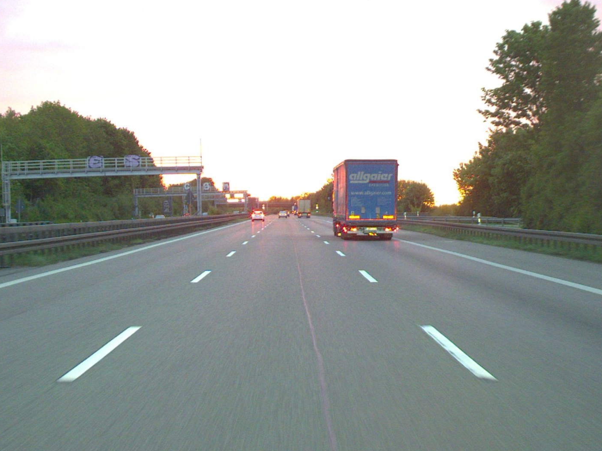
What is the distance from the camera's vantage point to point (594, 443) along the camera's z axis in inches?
391

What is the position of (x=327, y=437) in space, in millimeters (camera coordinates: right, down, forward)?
(182, 1460, 10172)

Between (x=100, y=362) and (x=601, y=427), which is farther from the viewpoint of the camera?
(x=100, y=362)

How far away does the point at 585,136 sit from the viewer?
68.6 m

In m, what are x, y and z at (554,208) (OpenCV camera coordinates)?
(12.84, -0.84, 74.53)

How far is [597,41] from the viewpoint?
230 ft

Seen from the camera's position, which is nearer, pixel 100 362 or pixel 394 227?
pixel 100 362

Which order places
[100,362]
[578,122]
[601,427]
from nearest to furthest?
[601,427]
[100,362]
[578,122]

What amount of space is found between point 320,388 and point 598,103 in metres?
59.8

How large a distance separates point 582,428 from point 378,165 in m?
61.2

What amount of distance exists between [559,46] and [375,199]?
1156 cm

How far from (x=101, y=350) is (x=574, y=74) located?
2241 inches

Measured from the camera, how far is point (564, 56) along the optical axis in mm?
71085

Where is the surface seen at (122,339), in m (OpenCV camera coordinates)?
(-2.20, 1.40, 18.24)

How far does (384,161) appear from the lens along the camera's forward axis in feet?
235

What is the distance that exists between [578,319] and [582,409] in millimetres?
9339

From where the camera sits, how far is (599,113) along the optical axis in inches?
2735

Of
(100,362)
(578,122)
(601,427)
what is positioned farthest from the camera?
(578,122)

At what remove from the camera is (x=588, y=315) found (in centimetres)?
2161

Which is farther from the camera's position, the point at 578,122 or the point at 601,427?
the point at 578,122

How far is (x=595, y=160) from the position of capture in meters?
67.7

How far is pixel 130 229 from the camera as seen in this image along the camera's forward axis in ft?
220

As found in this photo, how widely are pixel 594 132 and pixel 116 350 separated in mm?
54137
